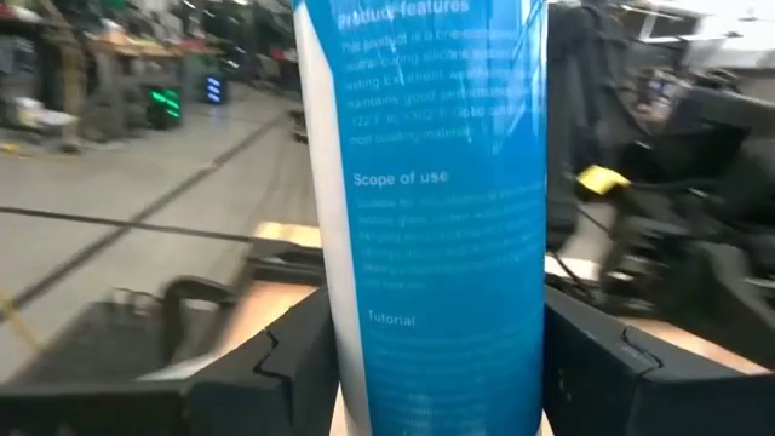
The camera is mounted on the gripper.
quick one: wrist camera frame, up or down for the fingers to point at the blue-and-white sealant tube near [424, 68]
Format: JSON -> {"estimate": "up"}
L/R offset to the blue-and-white sealant tube near [424, 68] from the tips? In cm, please. Format: JSON Positive means right. -> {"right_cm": -0.4}
